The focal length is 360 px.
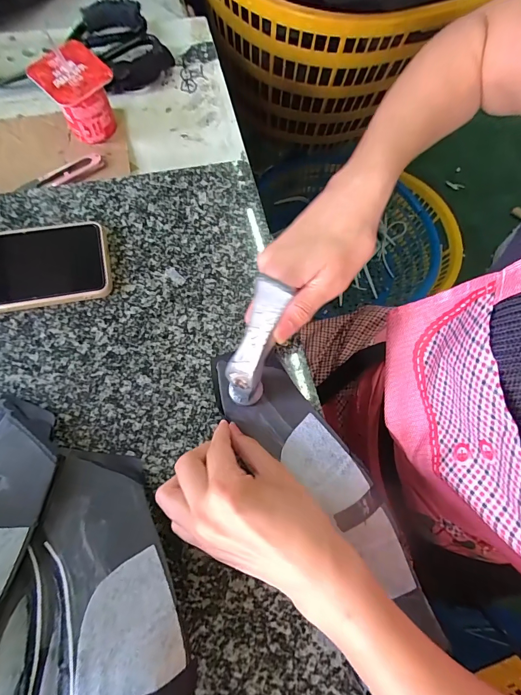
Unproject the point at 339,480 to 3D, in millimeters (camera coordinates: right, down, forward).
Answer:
(62, 105, 284)

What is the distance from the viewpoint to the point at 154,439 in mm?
307

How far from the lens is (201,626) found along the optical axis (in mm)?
271

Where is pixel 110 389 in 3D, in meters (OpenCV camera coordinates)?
(-0.132, 0.037, 0.315)

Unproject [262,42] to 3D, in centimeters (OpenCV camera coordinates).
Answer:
(0.2, -48.0, 57.9)

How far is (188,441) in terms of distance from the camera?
310 mm

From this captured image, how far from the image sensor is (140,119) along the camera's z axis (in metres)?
0.43

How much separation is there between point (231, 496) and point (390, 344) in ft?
0.70

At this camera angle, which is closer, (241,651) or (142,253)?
(241,651)

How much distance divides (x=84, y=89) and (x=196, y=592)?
466 millimetres

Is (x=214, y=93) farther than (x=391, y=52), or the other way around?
(x=391, y=52)

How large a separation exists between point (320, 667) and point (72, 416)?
0.28 meters

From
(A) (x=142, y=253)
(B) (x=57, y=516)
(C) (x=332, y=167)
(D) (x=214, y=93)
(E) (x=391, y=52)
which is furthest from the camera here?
(C) (x=332, y=167)

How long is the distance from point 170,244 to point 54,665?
1.068 feet

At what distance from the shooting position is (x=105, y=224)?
14.23 inches

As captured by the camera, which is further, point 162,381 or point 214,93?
point 214,93

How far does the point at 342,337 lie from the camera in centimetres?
53.3

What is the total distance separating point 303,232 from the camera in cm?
26.9

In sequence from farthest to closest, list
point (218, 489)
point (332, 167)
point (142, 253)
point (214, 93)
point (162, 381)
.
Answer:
1. point (332, 167)
2. point (214, 93)
3. point (142, 253)
4. point (162, 381)
5. point (218, 489)

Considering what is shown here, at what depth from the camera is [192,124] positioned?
432mm

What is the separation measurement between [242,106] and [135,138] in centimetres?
39.1

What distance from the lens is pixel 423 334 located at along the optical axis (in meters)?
0.32

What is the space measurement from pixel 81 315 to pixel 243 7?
0.53 m
